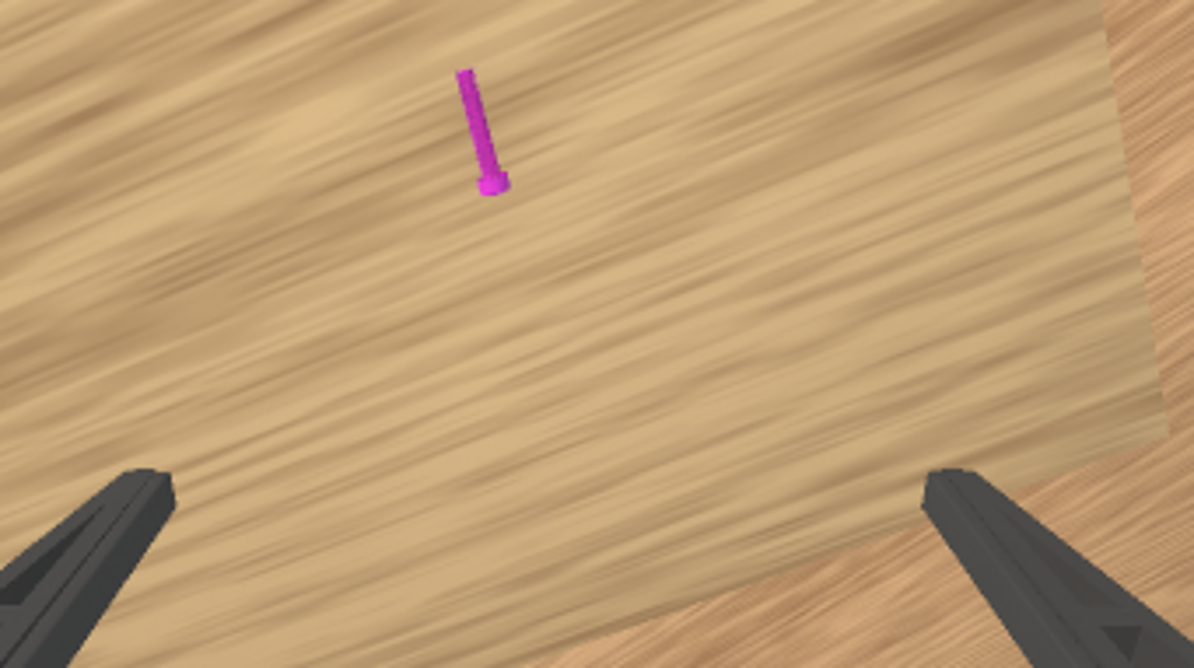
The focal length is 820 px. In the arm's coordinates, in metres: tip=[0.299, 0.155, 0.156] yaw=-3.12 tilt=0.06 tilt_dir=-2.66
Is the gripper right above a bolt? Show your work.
Bolt: at (481, 138)
Where the gripper would land: (530, 305)
Offset right in the image ≈ -0.009 m
Offset up in the image ≈ 0.035 m
Image right, in the arm's axes = (cos(yaw), sin(yaw)) = (cos(-3.12), sin(-3.12)) = (-1.000, -0.022)
Image up, in the arm's axes = (-sin(yaw), cos(yaw)) = (0.022, -1.000)
Move = offset right × image right + offset up × image up = -0.009 × (-1.000, -0.022) + 0.035 × (0.022, -1.000) = (0.010, -0.035) m
Goal = tip + move = (0.299, 0.155) + (0.010, -0.035) = (0.309, 0.120) m
Distance to move = √(0.010² + (-0.035)²) = 0.036 m
Lined up (within 0.02 m)? 0.036 ≥ 0.02, so no
